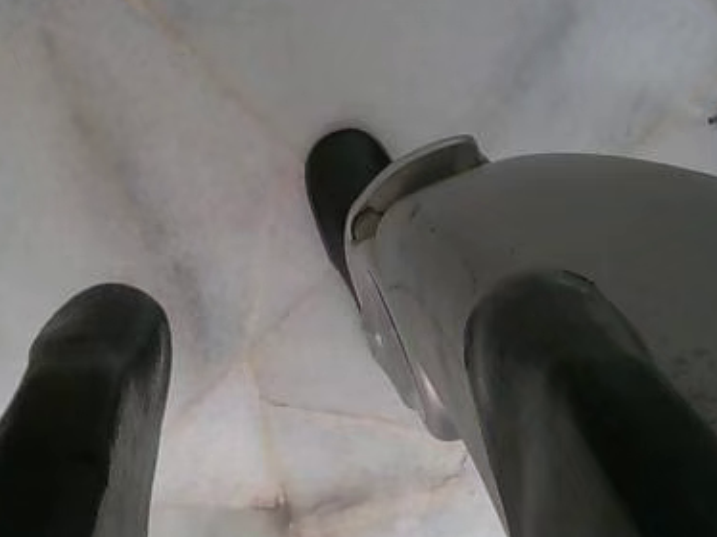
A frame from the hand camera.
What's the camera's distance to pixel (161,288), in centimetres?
Seen from the camera, pixel (161,288) lies at a depth of 59.3 centimetres.
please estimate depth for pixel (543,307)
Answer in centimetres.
Looking through the camera, pixel (543,307) is about 9.1 centimetres away.
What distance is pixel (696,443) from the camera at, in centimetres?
Looking through the camera, pixel (696,443) is about 7.0 centimetres away.
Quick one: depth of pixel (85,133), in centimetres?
Pixel (85,133) is at a depth of 56.5 centimetres.
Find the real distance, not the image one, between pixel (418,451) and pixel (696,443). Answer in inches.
The distance of pixel (418,451) from pixel (696,443) is about 22.7 inches.
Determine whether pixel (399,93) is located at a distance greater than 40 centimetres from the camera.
yes
